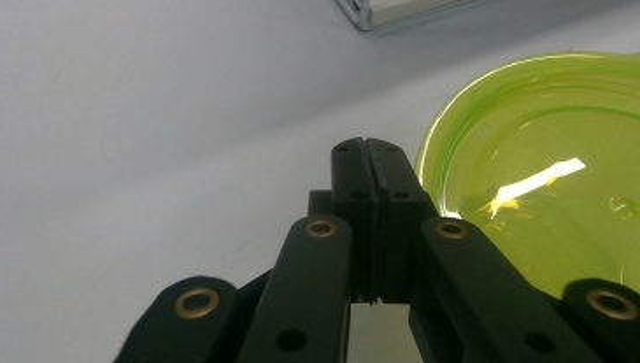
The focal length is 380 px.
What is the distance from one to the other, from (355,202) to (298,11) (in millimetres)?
176

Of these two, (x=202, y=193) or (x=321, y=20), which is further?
(x=321, y=20)

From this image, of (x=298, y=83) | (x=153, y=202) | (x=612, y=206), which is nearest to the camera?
(x=612, y=206)

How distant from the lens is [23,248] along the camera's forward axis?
162 millimetres

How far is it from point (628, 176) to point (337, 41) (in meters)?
0.15

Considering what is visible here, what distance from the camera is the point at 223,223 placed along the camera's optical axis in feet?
0.53

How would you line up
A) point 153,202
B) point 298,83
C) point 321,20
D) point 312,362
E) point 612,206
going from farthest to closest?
point 321,20, point 298,83, point 153,202, point 612,206, point 312,362

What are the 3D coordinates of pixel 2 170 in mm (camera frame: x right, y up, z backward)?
(-146, 5, -182)

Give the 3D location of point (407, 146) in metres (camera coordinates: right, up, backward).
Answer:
(0.041, 0.017, -0.177)

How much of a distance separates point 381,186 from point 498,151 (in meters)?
0.08

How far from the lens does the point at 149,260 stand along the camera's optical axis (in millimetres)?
156

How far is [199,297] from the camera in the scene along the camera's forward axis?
64 millimetres

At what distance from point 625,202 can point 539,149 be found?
1.50 inches

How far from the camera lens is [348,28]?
8.53 inches

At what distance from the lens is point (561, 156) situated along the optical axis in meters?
0.15

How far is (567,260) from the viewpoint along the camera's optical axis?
0.14 meters

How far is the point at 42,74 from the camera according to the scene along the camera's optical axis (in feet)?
0.69

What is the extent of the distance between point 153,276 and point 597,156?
18.3 cm

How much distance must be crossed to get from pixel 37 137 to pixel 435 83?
0.20 m

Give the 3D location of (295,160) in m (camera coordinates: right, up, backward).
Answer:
(-0.011, 0.010, -0.176)

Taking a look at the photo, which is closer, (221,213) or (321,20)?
(221,213)

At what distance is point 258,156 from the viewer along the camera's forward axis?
178mm

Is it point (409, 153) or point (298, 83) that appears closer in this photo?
point (409, 153)
